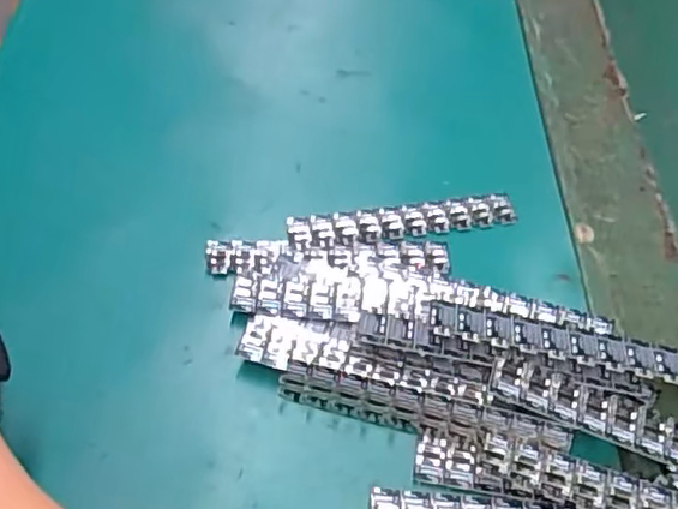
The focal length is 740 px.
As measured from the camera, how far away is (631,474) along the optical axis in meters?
0.265

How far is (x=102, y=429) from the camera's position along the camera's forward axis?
28.1 centimetres

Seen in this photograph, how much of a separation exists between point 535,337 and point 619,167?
0.448 ft

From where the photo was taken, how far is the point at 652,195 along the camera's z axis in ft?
1.221

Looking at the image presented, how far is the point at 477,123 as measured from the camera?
1.304 ft

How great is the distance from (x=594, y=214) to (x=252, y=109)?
18.4 cm

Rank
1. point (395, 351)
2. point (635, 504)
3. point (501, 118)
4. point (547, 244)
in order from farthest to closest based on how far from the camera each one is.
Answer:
point (501, 118) > point (547, 244) > point (395, 351) > point (635, 504)

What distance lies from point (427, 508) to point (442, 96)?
0.226m

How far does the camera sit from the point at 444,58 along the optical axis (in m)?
0.425

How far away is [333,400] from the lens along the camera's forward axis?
288mm

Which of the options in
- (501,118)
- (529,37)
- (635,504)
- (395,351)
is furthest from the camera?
(529,37)

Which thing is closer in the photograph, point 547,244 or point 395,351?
point 395,351

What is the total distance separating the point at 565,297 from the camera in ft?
1.071

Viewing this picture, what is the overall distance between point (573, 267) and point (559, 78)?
13.6 cm

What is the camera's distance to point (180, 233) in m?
0.346

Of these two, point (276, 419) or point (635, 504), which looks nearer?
point (635, 504)

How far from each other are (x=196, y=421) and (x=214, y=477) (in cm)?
2.5

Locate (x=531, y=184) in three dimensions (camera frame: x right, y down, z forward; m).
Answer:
(0.093, -0.034, 0.370)

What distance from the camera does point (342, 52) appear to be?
1.433ft

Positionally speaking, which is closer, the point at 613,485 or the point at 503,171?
the point at 613,485

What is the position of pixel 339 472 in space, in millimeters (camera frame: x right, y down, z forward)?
(0, 82, 277)

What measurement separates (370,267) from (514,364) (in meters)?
0.079

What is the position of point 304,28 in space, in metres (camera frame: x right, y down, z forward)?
(-0.021, -0.134, 0.451)
